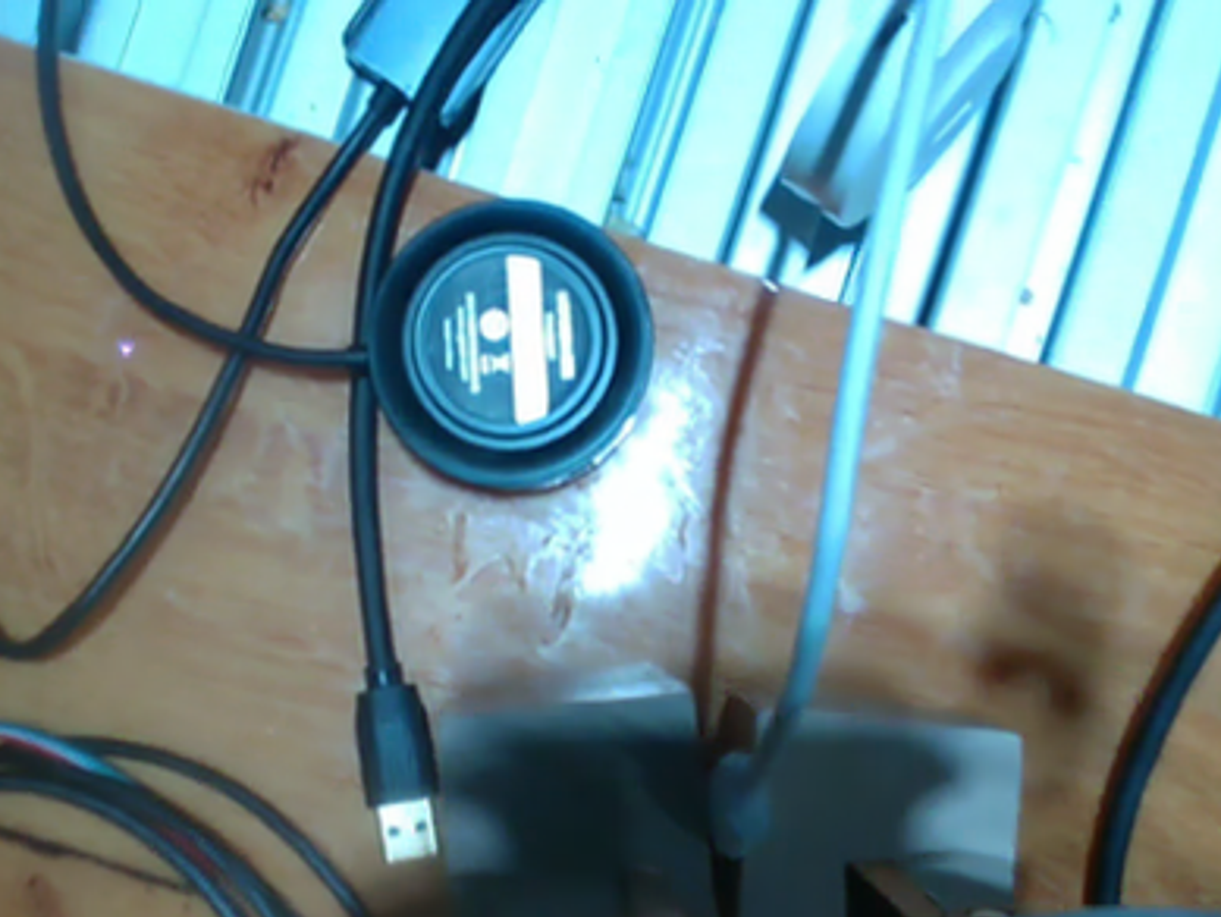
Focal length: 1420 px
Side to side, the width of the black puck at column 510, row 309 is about 5.7cm.
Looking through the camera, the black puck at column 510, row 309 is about 29.3cm away.
